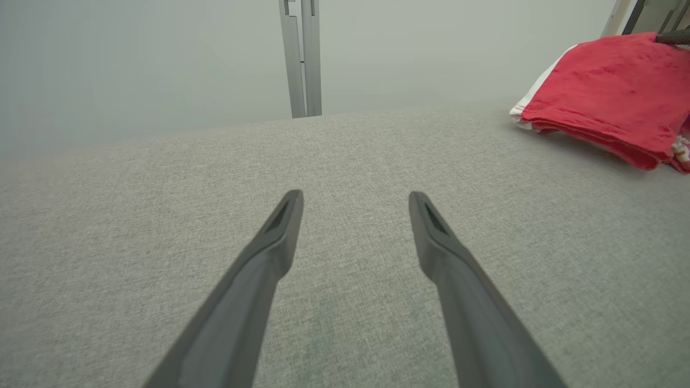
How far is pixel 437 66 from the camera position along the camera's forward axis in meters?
0.71

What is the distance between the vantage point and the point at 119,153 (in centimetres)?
27.9

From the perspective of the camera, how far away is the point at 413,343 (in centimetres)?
12.9

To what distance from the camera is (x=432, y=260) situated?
0.281 feet

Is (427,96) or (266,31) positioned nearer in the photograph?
(266,31)

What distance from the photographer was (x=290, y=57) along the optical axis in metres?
0.59

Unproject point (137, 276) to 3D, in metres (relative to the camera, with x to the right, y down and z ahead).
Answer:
(-0.124, 0.055, 0.152)

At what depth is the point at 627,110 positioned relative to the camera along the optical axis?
254mm

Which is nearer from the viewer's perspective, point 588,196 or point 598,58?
point 588,196

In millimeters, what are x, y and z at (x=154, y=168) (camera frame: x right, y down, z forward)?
(-181, -16, 246)

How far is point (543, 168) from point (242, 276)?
0.29 metres

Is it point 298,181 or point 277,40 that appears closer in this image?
point 298,181

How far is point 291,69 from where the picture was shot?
601 mm

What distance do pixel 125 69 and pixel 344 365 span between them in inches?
25.96

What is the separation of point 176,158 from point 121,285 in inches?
5.85

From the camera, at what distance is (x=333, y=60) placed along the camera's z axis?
61.8cm

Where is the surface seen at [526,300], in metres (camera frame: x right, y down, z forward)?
(0.105, 0.067, 0.147)

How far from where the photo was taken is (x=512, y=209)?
0.20 metres

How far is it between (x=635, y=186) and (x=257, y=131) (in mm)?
401

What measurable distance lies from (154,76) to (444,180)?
60.5 cm

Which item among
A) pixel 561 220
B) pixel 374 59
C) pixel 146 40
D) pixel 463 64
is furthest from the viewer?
pixel 463 64

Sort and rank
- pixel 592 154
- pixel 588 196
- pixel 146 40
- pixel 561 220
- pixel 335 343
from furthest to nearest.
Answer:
1. pixel 146 40
2. pixel 592 154
3. pixel 588 196
4. pixel 561 220
5. pixel 335 343

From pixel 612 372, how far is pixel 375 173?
0.623 ft
